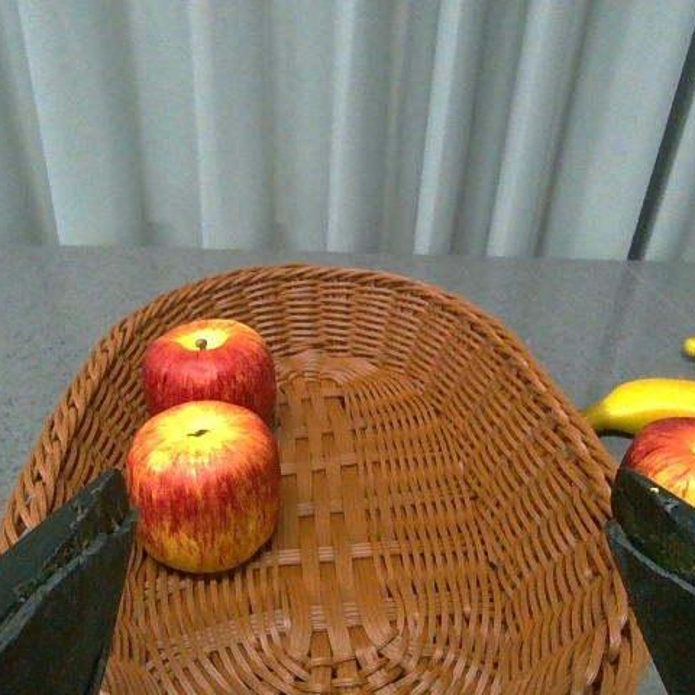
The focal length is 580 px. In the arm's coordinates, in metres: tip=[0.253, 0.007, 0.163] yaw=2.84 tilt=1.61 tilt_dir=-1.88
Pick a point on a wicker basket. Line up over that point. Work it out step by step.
Wicker basket: at (435, 561)
Spot straight below the gripper: below the picture
Offset right in the picture ≈ 0.053 m
Offset up in the picture ≈ 0.111 m
Picture right, in the arm's axes = (cos(yaw), sin(yaw)) = (cos(2.84), sin(2.84)) = (-0.955, 0.297)
Picture up, in the arm's axes = (-sin(yaw), cos(yaw)) = (-0.297, -0.955)
Move = offset right × picture right + offset up × picture up = 0.053 × (-0.955, 0.297) + 0.111 × (-0.297, -0.955) = (-0.084, -0.090) m
New position = tip + move = (0.253, 0.007) + (-0.084, -0.090) = (0.169, -0.083) m
Distance to move = √((-0.084)² + (-0.090)²) = 0.123 m
Already lined up (within 0.02 m)? 0.123 ≥ 0.02, so no
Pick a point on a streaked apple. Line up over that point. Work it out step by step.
Streaked apple: at (203, 459)
Spot straight below the gripper: below the picture
Offset right in the picture ≈ -0.048 m
Offset up in the picture ≈ 0.105 m
Picture right, in the arm's axes = (cos(yaw), sin(yaw)) = (cos(2.84), sin(2.84)) = (-0.955, 0.297)
Picture up, in the arm's axes = (-sin(yaw), cos(yaw)) = (-0.297, -0.955)
Move = offset right × picture right + offset up × picture up = -0.048 × (-0.955, 0.297) + 0.105 × (-0.297, -0.955) = (0.015, -0.115) m
New position = tip + move = (0.253, 0.007) + (0.015, -0.115) = (0.268, -0.108) m
Distance to move = √(0.015² + (-0.115)²) = 0.116 m
Already lined up (within 0.02 m)? 0.116 ≥ 0.02, so no
